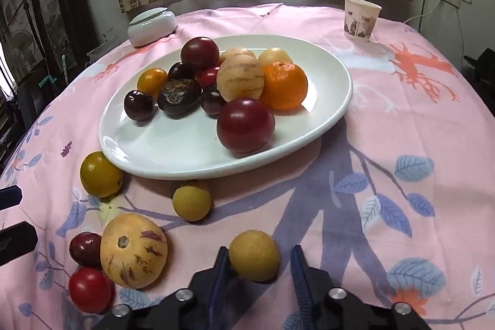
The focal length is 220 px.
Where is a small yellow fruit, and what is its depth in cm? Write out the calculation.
Pixel: (191, 200)
Endpoints: (185, 184), (199, 219)
Apparent span = √((199 - 185)² + (219 - 184)²) = 38 px
Real span ≈ 2.4 cm
Distance from the camera = focal length × real span / apparent span = 220 × 2.4 / 38 = 13.9 cm
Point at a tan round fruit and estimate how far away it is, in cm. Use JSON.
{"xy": [133, 245], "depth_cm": 10.6}
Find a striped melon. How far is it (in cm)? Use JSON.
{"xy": [239, 76], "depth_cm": 14.3}
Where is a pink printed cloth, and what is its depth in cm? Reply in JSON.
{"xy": [411, 201], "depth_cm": 13.3}
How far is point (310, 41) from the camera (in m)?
0.30
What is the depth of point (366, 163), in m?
0.15
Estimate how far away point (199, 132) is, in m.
0.18
